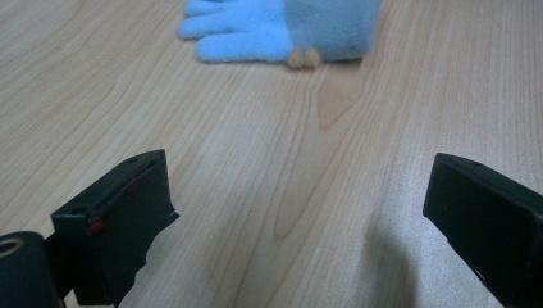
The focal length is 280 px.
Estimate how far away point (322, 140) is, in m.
0.136
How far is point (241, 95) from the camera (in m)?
0.156
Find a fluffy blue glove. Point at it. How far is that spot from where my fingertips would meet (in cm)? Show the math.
Where the fingertips would meet: pixel (295, 172), depth ≈ 11.4 cm
Fluffy blue glove: pixel (300, 32), depth ≈ 16.2 cm
Forward = object depth - fingertip depth = 16.2 - 11.4 = 4.8 cm
Right of the fingertips ≈ 0.7 cm
Down from the fingertips ≈ -7.8 cm
Straight-line distance = sqrt(forward^2 + right^2 + down^2) = sqrt(4.8^2 + 0.7^2 + (-7.8)^2) = 9.2 cm
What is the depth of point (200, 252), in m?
0.113
